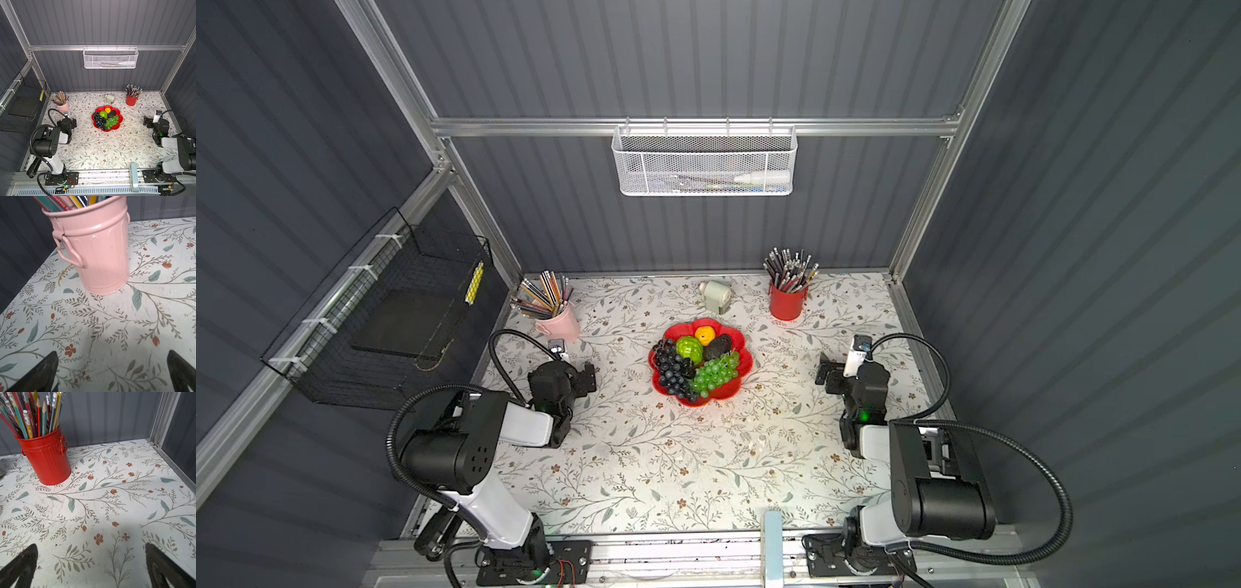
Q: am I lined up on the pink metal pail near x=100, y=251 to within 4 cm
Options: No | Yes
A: No
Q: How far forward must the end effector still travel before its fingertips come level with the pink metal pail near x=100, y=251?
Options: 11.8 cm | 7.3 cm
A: 7.3 cm
